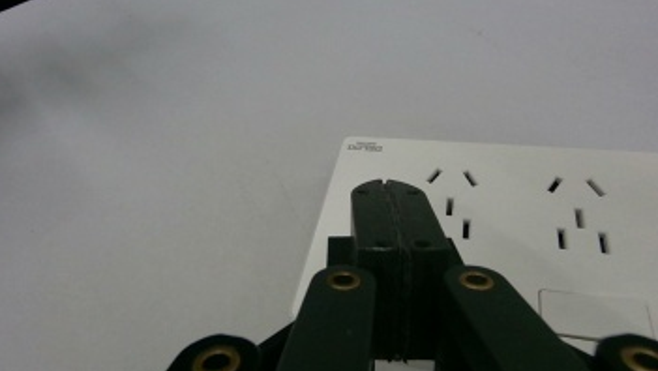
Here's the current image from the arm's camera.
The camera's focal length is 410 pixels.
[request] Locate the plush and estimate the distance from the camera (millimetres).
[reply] Plush not found.
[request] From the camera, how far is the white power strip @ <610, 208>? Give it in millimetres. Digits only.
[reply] 135
